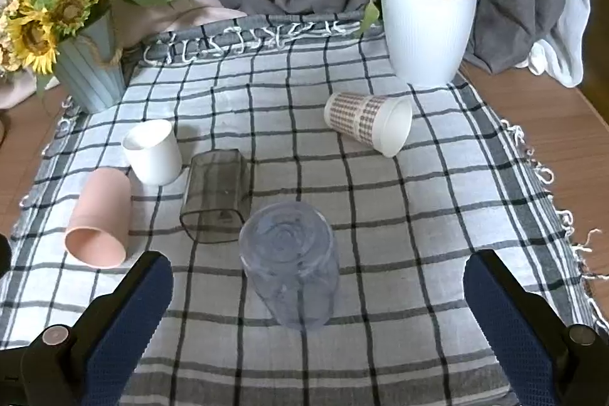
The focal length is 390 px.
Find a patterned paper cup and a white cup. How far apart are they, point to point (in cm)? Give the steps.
Patterned paper cup: pixel (379, 121), depth ≈ 43.4 cm
White cup: pixel (149, 144), depth ≈ 45.8 cm
Offset in the image plane ≈ 28.4 cm
Depth offset = 45.8 - 43.4 = 2.4 cm
Total distance = sqrt(offset in the image plane^2 + depth offset^2) = sqrt(28.4^2 + 2.4^2) = 28.5 cm
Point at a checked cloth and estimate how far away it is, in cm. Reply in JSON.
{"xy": [400, 353], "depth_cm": 29.9}
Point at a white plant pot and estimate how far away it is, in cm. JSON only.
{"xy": [428, 31], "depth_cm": 49.1}
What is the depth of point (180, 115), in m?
0.569
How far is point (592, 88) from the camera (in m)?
0.508
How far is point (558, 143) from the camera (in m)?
0.465
